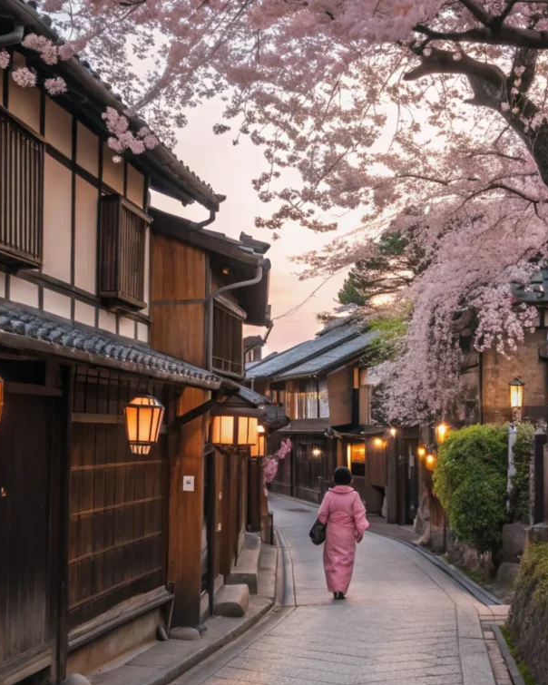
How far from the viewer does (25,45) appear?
8327 mm

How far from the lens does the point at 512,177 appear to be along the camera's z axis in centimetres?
1700

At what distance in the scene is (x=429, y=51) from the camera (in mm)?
8062

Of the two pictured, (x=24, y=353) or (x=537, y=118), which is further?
(x=537, y=118)

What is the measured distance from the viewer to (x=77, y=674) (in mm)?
9956

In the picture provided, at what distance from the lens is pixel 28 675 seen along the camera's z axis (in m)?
9.14

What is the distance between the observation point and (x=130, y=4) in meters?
7.41

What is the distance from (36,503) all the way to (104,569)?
2.04m

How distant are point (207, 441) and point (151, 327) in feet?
8.69

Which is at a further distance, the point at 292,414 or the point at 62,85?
the point at 292,414

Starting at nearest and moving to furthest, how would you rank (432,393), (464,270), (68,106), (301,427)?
(68,106), (464,270), (432,393), (301,427)

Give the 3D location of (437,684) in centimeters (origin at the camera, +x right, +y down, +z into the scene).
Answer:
(176, 367, 1096)

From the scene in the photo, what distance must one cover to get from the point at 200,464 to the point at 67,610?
445cm

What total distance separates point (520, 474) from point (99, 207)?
1274 centimetres

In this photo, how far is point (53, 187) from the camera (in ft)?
34.5

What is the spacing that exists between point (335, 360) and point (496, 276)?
23644mm

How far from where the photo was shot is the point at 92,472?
11.1m

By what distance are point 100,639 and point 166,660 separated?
3.24 ft

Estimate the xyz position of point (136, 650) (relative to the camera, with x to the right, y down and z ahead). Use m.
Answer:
(-1.66, 3.73, 12.47)

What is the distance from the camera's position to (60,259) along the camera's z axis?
1069cm

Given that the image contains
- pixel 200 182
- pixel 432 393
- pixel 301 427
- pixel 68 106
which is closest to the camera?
pixel 68 106

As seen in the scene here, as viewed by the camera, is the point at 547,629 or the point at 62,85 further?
the point at 547,629

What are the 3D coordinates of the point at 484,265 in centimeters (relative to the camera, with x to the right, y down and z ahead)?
(514, -188, 2490)
